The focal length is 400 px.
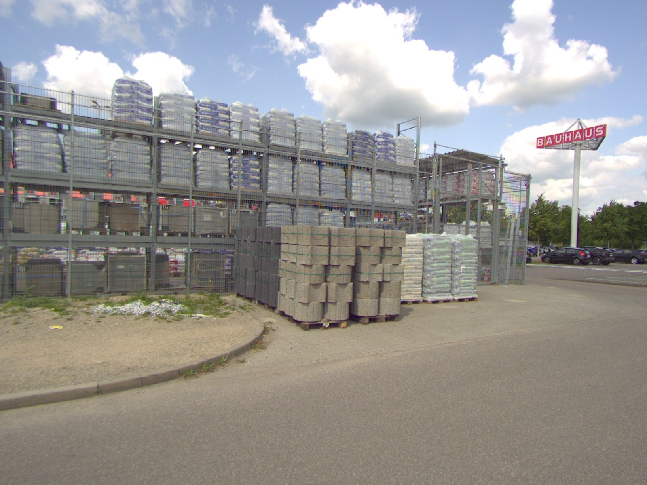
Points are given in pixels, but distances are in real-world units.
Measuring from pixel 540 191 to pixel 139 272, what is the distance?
129 ft

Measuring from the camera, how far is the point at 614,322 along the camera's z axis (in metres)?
7.90

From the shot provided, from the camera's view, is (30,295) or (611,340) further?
(30,295)

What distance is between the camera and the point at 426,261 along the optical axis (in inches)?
384

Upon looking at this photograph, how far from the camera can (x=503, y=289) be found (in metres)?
12.3

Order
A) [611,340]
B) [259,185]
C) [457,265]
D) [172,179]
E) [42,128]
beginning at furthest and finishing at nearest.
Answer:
[259,185] → [457,265] → [172,179] → [42,128] → [611,340]

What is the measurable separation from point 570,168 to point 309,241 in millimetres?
79081

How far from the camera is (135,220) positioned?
370 inches

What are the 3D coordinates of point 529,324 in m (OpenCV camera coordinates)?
(3.76, 1.45, 7.35)

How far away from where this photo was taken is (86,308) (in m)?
6.69

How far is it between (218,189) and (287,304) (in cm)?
452

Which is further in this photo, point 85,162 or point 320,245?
point 85,162

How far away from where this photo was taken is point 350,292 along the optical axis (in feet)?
23.5

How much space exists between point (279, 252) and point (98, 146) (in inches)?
199

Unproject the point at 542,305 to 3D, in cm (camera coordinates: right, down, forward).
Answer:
(516, 143, 950)

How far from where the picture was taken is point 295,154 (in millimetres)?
10581

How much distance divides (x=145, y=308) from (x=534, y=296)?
9.68m

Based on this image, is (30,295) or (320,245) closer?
(320,245)

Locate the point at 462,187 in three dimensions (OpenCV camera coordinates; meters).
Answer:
(5.70, -2.18, 16.50)

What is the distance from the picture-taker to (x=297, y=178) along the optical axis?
11304 mm

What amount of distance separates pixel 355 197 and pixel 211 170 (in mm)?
4436

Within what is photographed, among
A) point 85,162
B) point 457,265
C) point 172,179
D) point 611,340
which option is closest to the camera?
point 611,340

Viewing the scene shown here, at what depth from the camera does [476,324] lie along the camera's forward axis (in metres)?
7.19
